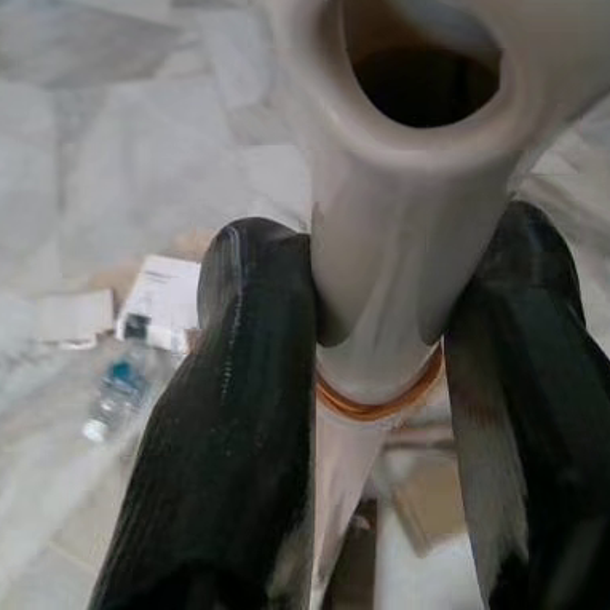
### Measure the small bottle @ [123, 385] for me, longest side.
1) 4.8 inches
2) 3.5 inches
1

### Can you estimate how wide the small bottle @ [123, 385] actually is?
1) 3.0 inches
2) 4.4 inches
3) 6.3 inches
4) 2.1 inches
4

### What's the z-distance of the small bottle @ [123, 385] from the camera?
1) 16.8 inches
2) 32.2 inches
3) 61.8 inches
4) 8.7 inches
2

